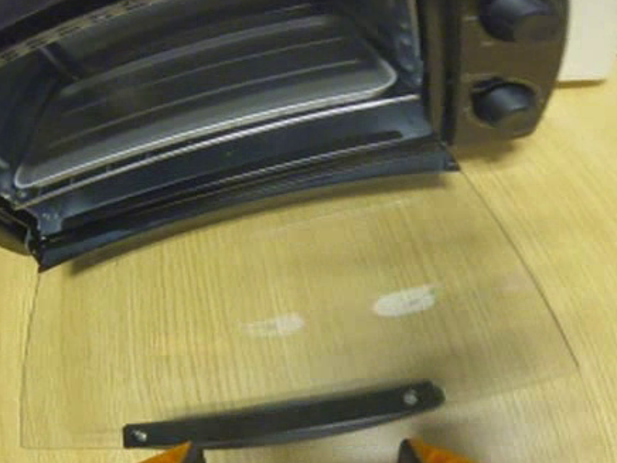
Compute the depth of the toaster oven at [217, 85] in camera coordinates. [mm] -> 272mm.
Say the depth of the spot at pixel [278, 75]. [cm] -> 26.5cm.
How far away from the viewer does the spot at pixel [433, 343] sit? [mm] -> 225mm.
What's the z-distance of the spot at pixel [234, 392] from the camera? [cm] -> 22.7cm.
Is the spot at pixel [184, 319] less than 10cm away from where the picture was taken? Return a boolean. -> False
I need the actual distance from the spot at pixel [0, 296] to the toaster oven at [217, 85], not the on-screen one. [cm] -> 24.3cm.
